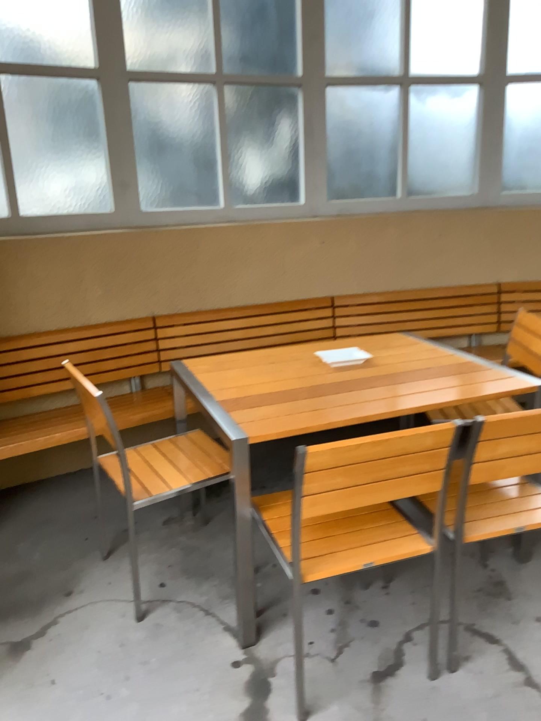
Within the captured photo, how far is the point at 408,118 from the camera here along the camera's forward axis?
362cm

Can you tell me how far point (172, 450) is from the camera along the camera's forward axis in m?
2.36

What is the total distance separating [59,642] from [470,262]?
3.04 meters

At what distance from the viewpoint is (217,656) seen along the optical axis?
74.6 inches

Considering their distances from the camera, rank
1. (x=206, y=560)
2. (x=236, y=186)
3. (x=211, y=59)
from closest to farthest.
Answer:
(x=206, y=560) → (x=211, y=59) → (x=236, y=186)

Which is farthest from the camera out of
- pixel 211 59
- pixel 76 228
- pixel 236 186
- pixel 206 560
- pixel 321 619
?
pixel 236 186

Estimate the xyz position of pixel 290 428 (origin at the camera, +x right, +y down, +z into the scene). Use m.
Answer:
(0.06, 0.23, 1.78)

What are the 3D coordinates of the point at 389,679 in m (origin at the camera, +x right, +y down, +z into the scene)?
(0.36, 0.98, 1.79)

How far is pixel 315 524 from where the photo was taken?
1786 mm

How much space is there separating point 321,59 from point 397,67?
475mm

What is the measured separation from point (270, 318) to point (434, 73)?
1.77 m

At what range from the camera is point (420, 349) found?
8.43ft

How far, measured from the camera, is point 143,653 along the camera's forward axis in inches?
75.5

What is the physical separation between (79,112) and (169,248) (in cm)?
79

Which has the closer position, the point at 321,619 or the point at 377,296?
the point at 321,619

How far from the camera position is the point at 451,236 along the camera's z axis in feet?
12.1

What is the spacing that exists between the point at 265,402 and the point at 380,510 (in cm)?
50

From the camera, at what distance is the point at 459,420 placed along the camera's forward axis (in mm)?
1703

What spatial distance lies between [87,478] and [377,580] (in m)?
1.61

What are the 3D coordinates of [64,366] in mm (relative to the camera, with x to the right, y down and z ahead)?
(-721, 48, 2107)

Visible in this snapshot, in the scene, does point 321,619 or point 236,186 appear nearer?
point 321,619

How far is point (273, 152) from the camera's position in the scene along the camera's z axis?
348cm

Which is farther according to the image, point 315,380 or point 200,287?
point 200,287
